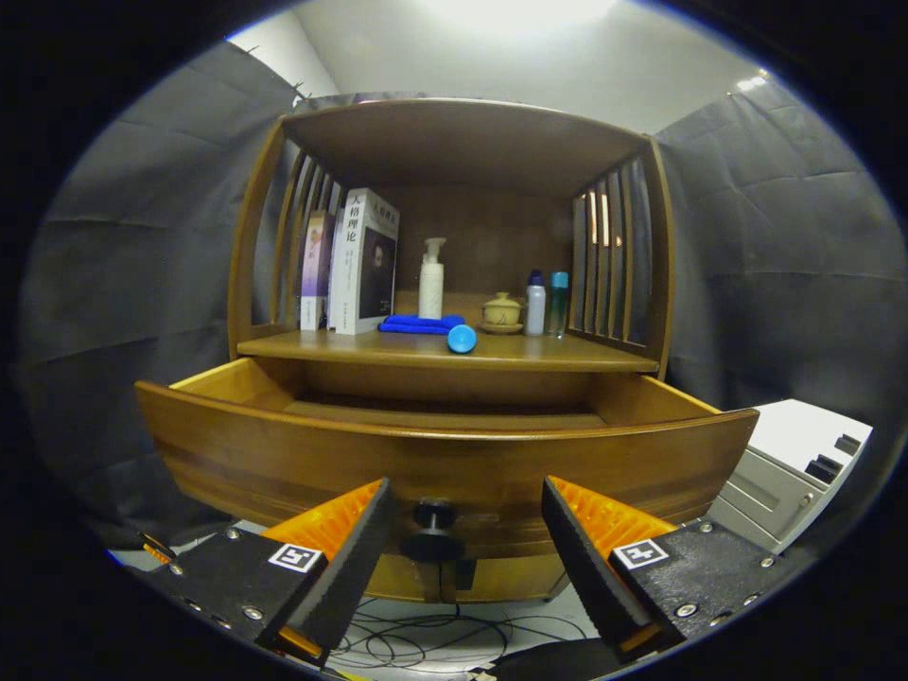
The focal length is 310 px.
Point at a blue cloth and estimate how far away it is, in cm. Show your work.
Position in the image: (403, 323)
Edge pixels: (380, 324), (459, 324)
Size in the image = 459 − 380 = 79 px
Actual size ≈ 13.3 cm
Depth = focal length × actual size / size in the image = 310 × 13.3 / 79 = 52.2 cm
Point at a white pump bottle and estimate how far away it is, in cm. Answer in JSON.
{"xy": [432, 268], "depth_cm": 54.2}
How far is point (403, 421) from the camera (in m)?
0.412
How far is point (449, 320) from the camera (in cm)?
56.3
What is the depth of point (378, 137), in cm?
36.0
